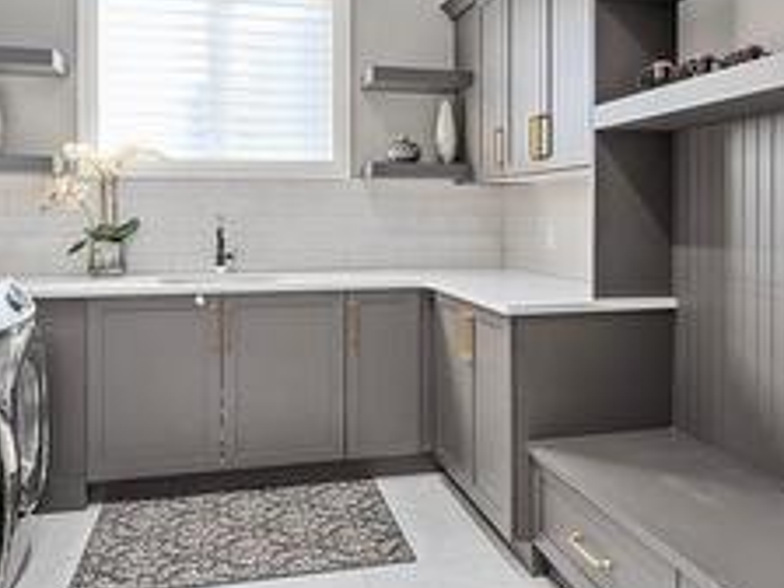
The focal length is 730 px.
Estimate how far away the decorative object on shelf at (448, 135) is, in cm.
389.9
